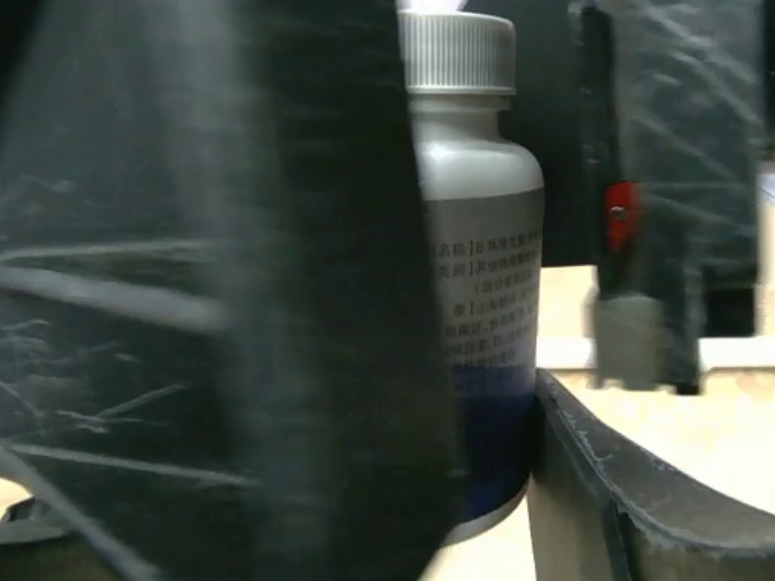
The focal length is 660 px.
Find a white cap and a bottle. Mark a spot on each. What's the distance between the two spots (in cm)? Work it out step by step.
White cap: pixel (457, 43), depth ≈ 9.8 cm
Bottle: pixel (479, 173), depth ≈ 10.0 cm
Gap in the image plane ≈ 1.9 cm
Depth gap = 10.0 - 9.8 = 0.2 cm
Distance = sqrt(gap in the image plane^2 + depth gap^2) = sqrt(1.9^2 + 0.2^2) = 1.9 cm
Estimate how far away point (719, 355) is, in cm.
54.6
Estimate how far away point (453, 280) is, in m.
0.10
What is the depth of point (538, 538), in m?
0.12
